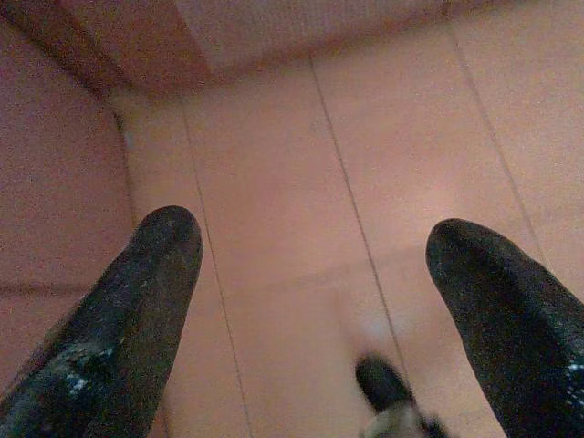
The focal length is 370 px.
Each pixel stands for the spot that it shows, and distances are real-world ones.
- range pixel (x=275, y=270) to pixel (x=67, y=316): 65.0cm
- pixel (x=275, y=270) range from camera: 70.6cm
- farther item, pixel (x=554, y=392) vs pixel (x=349, y=196): pixel (x=349, y=196)
- camera range to pixel (x=403, y=267): 67.4cm
- camera range to pixel (x=309, y=15): 58.8cm
